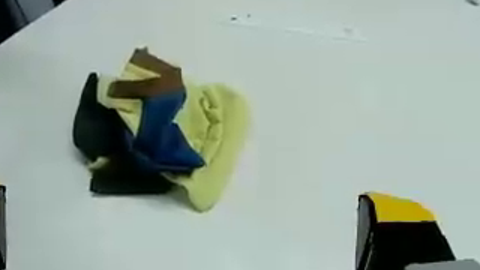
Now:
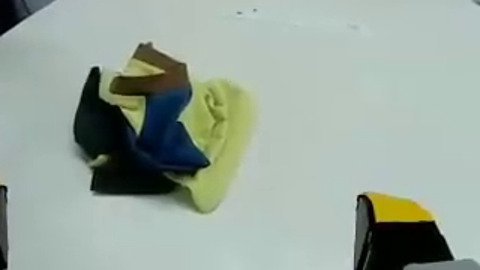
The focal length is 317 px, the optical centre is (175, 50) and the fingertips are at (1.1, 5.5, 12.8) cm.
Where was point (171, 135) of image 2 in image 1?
[167, 137]
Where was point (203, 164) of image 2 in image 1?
[198, 164]
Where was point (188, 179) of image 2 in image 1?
[184, 178]
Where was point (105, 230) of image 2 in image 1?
[105, 230]
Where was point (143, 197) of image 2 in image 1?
[141, 197]
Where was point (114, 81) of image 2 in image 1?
[112, 86]
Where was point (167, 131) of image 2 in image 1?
[163, 133]
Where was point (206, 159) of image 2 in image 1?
[201, 160]
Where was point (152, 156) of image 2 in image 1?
[149, 158]
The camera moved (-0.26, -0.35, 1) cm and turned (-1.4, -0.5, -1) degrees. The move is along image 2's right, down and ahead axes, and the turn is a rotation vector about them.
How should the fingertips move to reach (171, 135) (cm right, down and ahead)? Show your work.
Match in image 1: (167, 137)
Lens distortion: small
With the camera's turn undone = (167, 137) rotated by (1.4, 0.5, 1) degrees = (168, 129)
Shift in y = 129 - 135 = -6 px, too small to triangulate
Estimated depth ~ 29.8 cm
Right of the camera ~ -0.4 cm
Down from the camera ~ 8.2 cm
Offset = (right, down, depth) - fingertips = (-0.4, 8.2, 29.8) - (1.1, 5.5, 12.8) = (-1.5, 2.7, 17.0) cm
Between the fingers? no
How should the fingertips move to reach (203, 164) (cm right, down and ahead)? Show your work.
Match in image 1: (198, 164)
Lens distortion: small
With the camera's turn undone = (198, 164) rotated by (1.4, 0.5, 1) degrees = (199, 156)
Shift in y = 156 - 164 = -8 px, too small to triangulate
Estimated depth ~ 29.0 cm
Right of the camera ~ 2.7 cm
Down from the camera ~ 10.9 cm
Offset = (right, down, depth) - fingertips = (2.7, 10.9, 29.0) - (1.1, 5.5, 12.8) = (1.6, 5.4, 16.2) cm
Between the fingers? no
